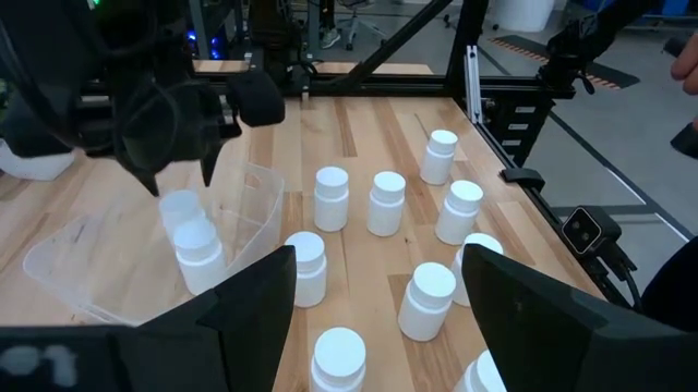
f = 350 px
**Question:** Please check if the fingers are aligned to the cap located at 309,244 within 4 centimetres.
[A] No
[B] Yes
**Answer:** [A]

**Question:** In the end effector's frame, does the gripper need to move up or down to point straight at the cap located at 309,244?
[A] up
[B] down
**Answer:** [B]

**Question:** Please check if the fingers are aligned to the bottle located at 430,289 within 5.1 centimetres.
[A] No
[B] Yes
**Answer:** [A]

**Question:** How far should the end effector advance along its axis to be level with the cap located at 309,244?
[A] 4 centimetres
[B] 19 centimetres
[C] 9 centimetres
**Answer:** [B]

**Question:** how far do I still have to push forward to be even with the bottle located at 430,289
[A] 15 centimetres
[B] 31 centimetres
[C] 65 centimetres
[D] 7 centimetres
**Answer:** [A]

